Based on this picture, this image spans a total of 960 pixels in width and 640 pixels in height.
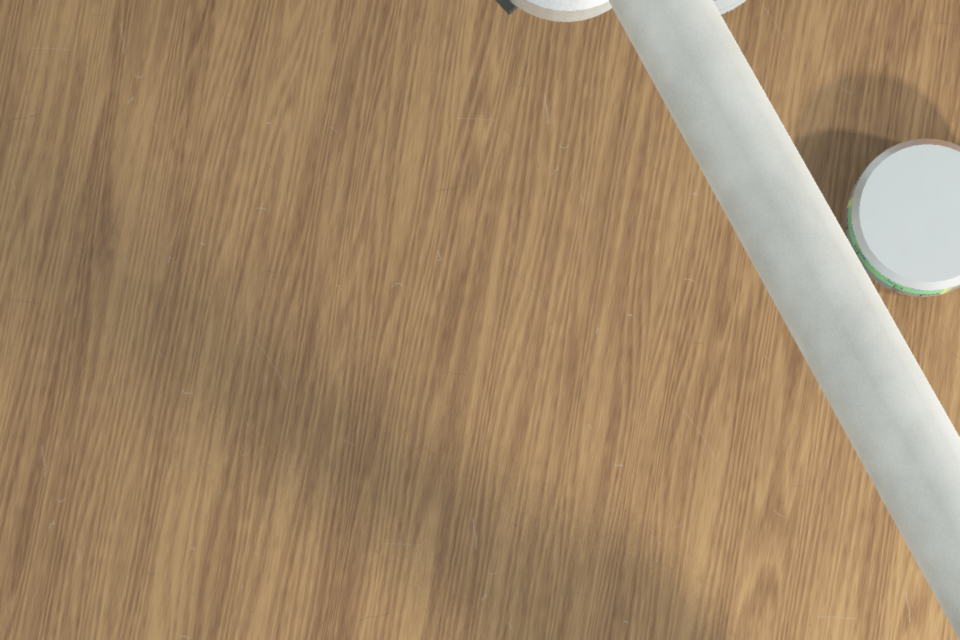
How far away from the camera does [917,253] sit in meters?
1.74

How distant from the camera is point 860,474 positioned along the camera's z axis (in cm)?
175.9

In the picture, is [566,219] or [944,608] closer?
[944,608]

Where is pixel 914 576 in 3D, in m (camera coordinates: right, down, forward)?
(0.241, 0.142, 1.752)

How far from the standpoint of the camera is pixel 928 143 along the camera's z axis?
1.75 meters

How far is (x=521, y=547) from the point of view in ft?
5.75

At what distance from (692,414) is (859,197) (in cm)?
15.2

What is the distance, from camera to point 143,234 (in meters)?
1.78

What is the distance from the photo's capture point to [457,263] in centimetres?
177.4

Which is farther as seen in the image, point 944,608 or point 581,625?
point 581,625

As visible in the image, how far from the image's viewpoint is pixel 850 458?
1761 millimetres

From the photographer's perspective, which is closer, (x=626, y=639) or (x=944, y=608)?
(x=944, y=608)

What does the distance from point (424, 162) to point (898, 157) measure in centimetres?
26.5

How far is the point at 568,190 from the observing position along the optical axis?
1.78m

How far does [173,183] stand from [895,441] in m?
0.62

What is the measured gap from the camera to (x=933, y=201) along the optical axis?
1.74 m

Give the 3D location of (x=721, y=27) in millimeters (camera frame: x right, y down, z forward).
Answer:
(104, -126, 1365)

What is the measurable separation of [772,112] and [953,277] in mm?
418

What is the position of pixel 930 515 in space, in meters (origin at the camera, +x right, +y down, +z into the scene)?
(0.180, 0.078, 1.264)

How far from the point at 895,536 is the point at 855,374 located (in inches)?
18.95

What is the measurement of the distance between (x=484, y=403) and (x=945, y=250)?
0.27 meters
